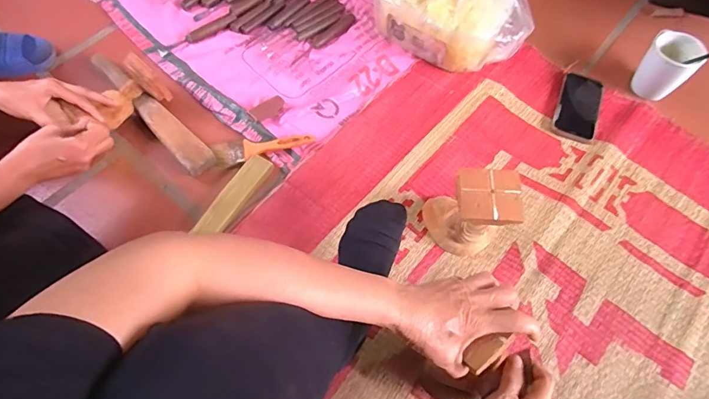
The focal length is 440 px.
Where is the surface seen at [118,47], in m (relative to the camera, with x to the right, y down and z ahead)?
(-0.461, -0.297, 0.857)

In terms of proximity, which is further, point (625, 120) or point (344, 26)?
point (344, 26)

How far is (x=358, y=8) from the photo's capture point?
904 millimetres

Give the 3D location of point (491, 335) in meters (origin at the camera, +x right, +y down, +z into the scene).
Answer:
(0.138, 0.137, 0.444)

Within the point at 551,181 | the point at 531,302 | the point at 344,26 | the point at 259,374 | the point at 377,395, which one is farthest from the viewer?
the point at 344,26

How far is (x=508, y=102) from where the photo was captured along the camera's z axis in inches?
31.71

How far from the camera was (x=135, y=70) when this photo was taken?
28.53 inches

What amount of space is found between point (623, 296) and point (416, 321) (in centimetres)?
41.8

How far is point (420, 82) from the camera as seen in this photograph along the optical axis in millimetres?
827

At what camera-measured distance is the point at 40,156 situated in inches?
22.74

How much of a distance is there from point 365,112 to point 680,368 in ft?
2.000

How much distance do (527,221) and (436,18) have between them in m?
0.380

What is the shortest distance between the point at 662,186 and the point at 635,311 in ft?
0.768

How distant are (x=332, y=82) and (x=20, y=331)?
67.2 cm

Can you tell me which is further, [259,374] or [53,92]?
[53,92]

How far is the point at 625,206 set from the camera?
2.374 feet

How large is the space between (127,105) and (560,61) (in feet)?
2.642

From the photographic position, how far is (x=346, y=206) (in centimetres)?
71.3

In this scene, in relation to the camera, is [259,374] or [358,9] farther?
[358,9]

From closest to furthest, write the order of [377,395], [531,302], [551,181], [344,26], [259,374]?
1. [259,374]
2. [377,395]
3. [531,302]
4. [551,181]
5. [344,26]

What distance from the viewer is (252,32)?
87.6cm

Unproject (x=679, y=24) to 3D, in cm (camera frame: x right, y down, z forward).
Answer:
(66.9, -36.2, 89.7)

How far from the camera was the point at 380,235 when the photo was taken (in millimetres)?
591
